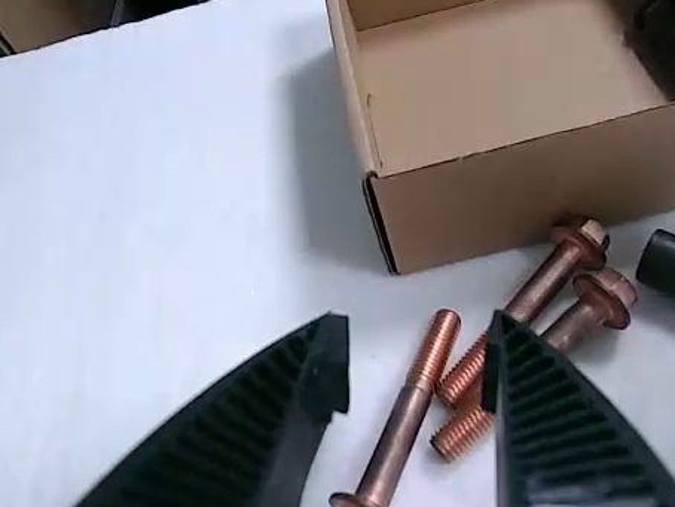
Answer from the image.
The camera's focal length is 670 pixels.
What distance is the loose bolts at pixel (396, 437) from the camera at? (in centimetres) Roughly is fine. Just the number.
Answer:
19
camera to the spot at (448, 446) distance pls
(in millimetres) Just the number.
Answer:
189
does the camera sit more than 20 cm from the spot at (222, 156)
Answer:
yes
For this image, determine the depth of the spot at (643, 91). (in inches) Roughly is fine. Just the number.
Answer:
10
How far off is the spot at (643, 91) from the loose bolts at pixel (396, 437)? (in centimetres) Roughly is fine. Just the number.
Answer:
17
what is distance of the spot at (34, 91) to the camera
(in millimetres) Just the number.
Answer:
378
